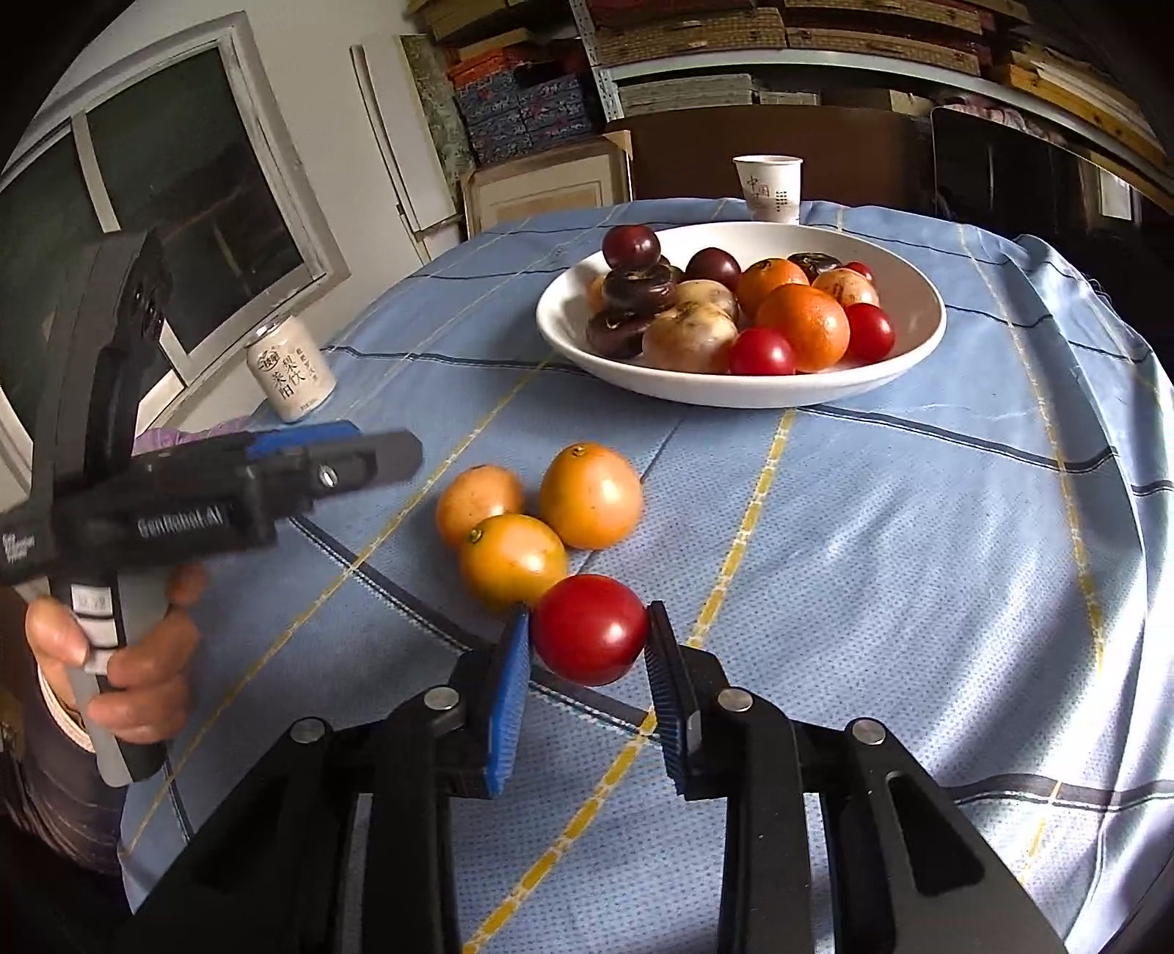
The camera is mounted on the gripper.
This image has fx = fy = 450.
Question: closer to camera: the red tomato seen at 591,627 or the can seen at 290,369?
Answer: The red tomato.

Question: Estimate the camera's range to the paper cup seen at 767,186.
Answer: Approximately 13.6 inches.

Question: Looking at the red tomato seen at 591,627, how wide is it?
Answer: Approximately 1.2 inches.

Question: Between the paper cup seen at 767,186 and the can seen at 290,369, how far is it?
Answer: Approximately 18.9 inches.

